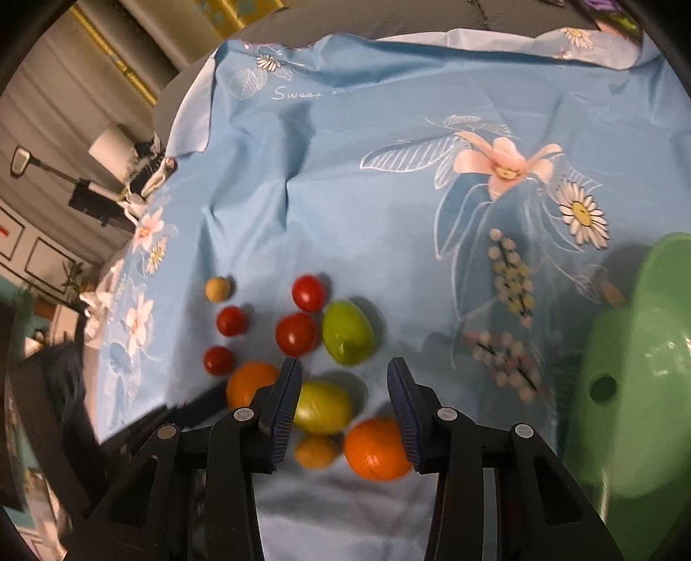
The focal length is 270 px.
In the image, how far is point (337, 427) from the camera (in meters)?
0.149

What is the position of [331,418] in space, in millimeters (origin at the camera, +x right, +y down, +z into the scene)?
(-8, 73, 147)

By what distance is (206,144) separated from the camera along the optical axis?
1.553 ft

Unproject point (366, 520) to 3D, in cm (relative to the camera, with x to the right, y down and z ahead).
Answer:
(1.2, 12.8, 11.2)

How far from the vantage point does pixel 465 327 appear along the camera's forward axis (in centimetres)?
15.0

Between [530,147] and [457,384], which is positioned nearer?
[457,384]

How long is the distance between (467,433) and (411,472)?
3.43 inches

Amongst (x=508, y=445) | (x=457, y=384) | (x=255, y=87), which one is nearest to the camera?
(x=508, y=445)

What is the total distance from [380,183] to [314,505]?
9.66 inches

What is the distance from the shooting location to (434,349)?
0.163 meters

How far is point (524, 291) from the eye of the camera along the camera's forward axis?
4.85 inches

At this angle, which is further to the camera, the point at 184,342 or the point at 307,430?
the point at 184,342

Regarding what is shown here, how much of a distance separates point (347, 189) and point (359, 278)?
0.082 m

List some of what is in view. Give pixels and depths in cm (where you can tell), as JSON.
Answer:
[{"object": "small orange", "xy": [375, 449], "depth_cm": 11.9}, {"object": "green plastic bowl", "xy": [638, 388]}, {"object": "yellow-green fruit", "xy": [321, 408], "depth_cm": 14.8}, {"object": "small yellow-orange fruit", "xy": [315, 451], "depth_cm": 14.5}]

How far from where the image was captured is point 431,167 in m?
0.196

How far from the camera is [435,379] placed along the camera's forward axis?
0.155 meters

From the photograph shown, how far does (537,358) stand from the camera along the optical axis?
0.359 ft

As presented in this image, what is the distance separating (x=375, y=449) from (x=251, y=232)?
223 mm
